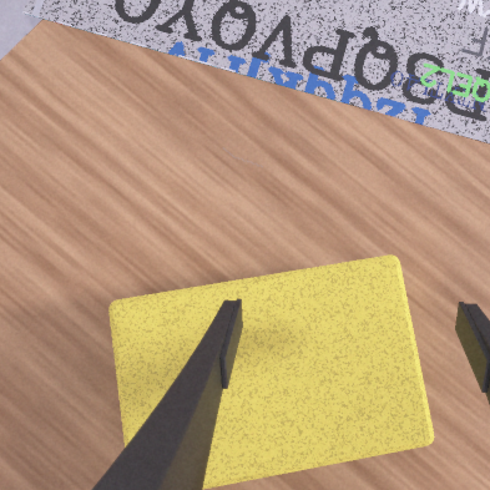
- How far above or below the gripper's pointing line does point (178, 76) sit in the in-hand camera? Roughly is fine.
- Up by 6 cm.
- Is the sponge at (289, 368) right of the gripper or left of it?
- Left.
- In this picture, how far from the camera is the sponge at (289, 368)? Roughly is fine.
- Around 18 cm.
